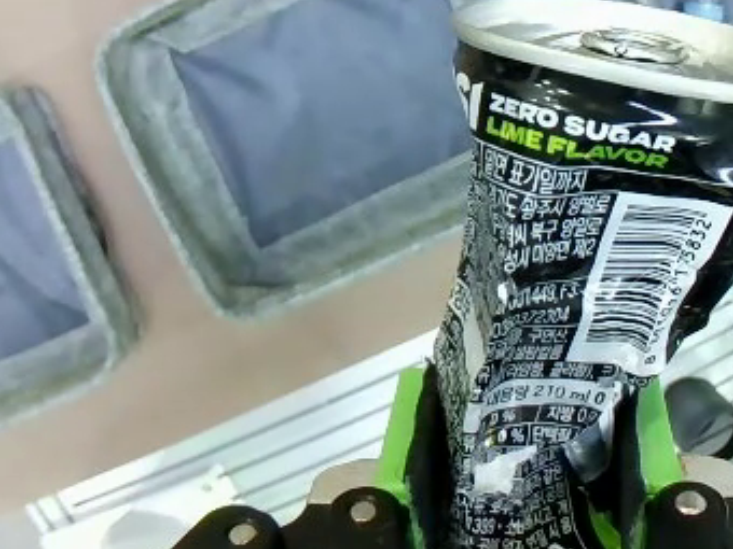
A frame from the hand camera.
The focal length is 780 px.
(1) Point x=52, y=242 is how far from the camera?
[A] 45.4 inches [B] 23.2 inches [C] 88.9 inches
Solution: [B] 23.2 inches
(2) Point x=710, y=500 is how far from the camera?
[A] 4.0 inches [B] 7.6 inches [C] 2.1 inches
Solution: [A] 4.0 inches
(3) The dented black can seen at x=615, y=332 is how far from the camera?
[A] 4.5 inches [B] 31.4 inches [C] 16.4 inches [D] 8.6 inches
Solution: [A] 4.5 inches
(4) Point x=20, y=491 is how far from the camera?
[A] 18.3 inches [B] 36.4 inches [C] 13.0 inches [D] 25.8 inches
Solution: [D] 25.8 inches
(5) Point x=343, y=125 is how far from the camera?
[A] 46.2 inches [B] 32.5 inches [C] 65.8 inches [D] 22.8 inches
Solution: [D] 22.8 inches
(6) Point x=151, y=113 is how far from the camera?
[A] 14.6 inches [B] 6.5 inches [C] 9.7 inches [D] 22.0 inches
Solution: [D] 22.0 inches
